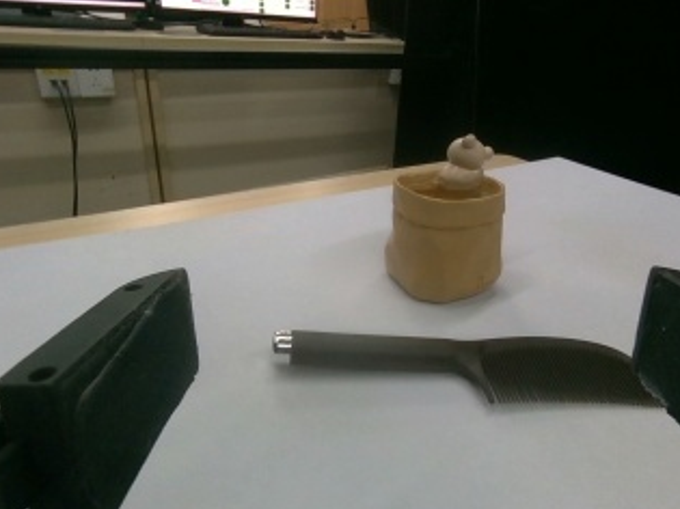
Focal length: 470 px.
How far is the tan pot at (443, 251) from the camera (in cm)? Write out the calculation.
Real size ≈ 7.4 cm
Edges: (392, 233), (500, 240)
Size in pixels = √((500 − 392)² + (240 − 233)²) = 108 px
Distance = focal length × real size ÷ size in pixels = 470 × 7.4 ÷ 108 = 32.2 cm
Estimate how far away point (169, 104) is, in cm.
135.5
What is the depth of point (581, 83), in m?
1.070
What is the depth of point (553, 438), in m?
0.231
